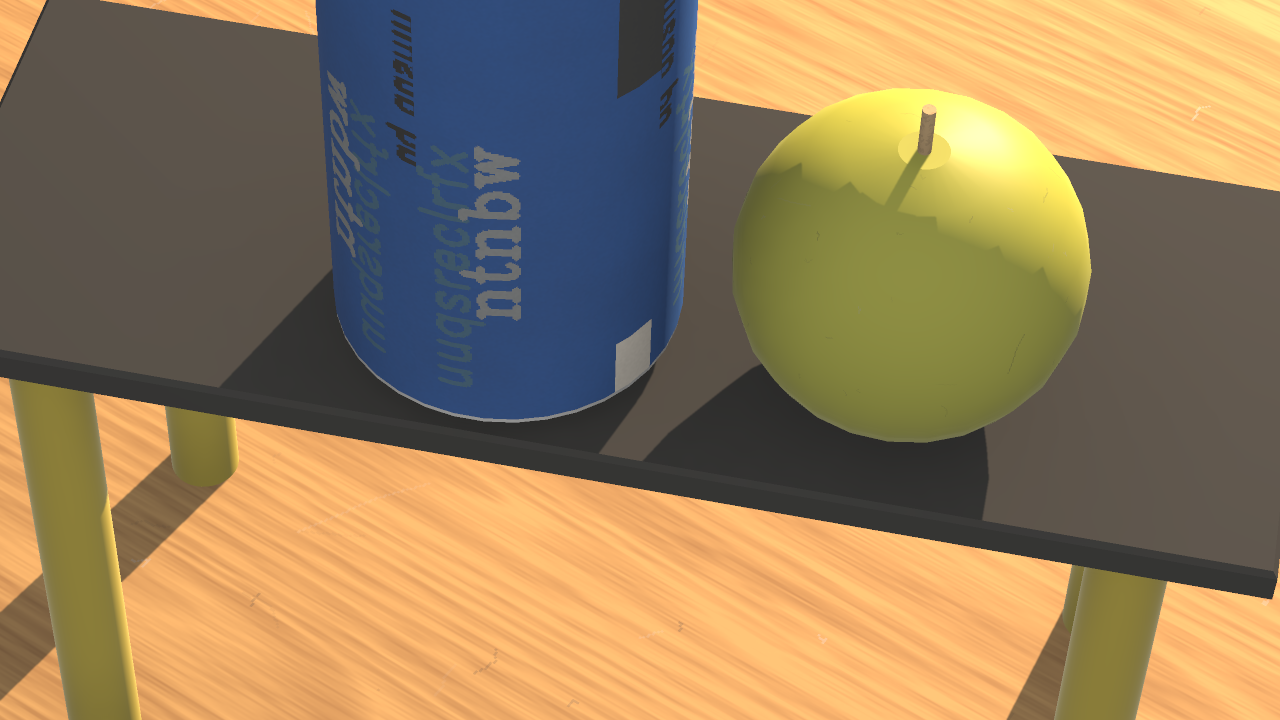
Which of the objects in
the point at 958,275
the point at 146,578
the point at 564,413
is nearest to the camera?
the point at 958,275

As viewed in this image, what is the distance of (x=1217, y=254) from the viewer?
67.8 centimetres

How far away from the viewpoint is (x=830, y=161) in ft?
2.011

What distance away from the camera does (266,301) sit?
66.4 cm

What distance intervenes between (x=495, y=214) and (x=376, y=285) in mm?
38

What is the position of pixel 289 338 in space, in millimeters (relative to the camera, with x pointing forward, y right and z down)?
(658, -66, -4)

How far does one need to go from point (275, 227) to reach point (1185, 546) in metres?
0.185

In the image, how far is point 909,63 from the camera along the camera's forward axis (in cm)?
90.3

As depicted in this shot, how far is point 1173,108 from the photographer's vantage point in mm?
895

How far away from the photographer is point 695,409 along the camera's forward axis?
649 millimetres

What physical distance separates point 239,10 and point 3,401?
0.141 meters

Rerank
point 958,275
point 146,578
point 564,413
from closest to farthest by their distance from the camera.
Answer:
point 958,275, point 564,413, point 146,578

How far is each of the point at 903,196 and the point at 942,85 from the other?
297 millimetres

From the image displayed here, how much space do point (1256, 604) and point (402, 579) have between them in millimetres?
194

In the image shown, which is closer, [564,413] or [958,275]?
[958,275]

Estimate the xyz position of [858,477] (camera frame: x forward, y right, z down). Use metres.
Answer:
(0.640, 0.040, 0.022)

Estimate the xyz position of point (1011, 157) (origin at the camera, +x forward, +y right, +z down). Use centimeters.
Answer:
(61.4, 6.5, -3.6)

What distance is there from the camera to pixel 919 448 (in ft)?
2.114

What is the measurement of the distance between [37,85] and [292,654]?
15.0 centimetres

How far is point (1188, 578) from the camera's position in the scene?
0.633m

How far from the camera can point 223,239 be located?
674 mm

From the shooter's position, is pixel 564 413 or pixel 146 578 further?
pixel 146 578
